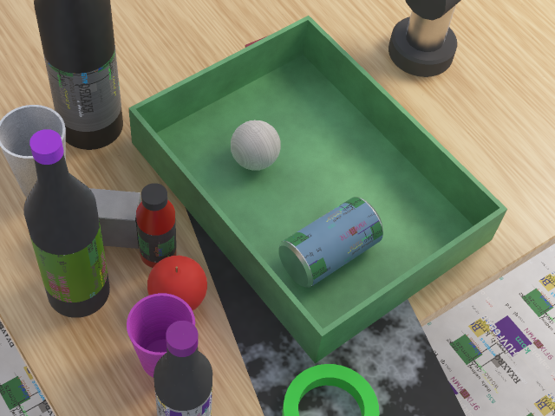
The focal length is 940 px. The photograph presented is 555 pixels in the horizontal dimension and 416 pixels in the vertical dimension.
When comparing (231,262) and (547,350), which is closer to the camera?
(231,262)

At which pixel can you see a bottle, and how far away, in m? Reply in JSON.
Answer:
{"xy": [65, 232], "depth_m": 0.980}

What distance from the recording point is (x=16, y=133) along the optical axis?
118.2cm

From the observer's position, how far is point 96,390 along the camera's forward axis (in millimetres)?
1088

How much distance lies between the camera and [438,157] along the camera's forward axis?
4.048 ft

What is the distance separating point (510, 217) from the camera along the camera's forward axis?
1262mm

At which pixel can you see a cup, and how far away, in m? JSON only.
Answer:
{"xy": [154, 326], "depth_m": 1.099}

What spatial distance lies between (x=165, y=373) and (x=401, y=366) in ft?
1.085

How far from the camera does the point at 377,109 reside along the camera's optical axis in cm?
129.8

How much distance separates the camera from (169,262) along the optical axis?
1115mm

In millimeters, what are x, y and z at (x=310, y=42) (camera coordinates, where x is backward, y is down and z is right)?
(-1357, -239, 47)

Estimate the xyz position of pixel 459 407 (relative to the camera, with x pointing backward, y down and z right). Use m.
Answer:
(-1.108, 0.235, 0.213)

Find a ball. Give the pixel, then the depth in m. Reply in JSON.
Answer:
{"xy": [255, 145], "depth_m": 1.219}

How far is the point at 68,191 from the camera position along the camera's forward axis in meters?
0.958

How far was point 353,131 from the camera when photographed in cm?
131.9

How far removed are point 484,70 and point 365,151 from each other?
24.8 centimetres

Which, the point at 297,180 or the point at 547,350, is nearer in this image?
the point at 297,180

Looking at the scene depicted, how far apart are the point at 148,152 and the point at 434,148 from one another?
1.233 feet

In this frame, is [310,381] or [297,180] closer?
[310,381]

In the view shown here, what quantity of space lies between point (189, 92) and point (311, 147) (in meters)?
0.183
